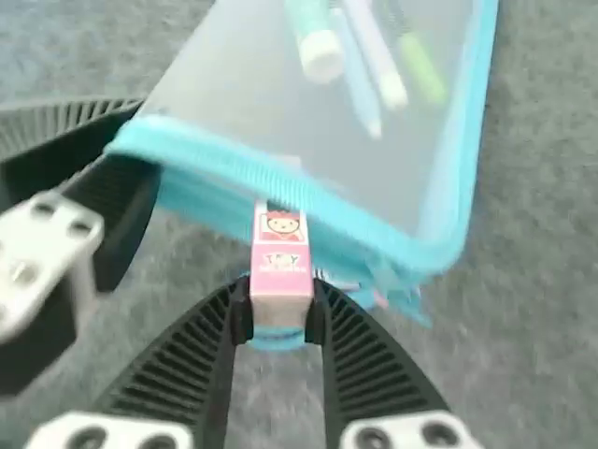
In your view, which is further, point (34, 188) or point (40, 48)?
point (40, 48)

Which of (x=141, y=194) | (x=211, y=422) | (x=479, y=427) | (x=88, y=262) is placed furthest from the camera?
(x=479, y=427)

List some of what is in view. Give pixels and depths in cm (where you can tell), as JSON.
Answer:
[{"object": "pink block", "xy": [281, 245], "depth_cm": 12.2}, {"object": "pouch", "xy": [253, 104]}]

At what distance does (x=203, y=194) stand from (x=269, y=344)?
0.12m

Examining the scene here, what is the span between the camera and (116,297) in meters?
0.24

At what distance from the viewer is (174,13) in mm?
252

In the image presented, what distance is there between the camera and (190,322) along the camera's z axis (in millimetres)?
102

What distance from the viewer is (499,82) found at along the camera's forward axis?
0.824 feet

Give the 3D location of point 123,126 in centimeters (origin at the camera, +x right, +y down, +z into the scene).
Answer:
(-6.7, -3.6, 15.4)

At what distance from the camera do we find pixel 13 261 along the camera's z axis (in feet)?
0.31

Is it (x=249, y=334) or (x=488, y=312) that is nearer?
(x=249, y=334)

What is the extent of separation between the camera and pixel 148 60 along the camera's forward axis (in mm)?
249

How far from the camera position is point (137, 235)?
0.13 m

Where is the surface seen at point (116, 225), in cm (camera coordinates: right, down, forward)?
(-5.4, 0.0, 11.9)

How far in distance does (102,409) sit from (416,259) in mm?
104

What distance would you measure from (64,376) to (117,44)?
193 mm

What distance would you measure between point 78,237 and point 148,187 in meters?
0.03

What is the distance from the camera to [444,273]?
0.24 meters
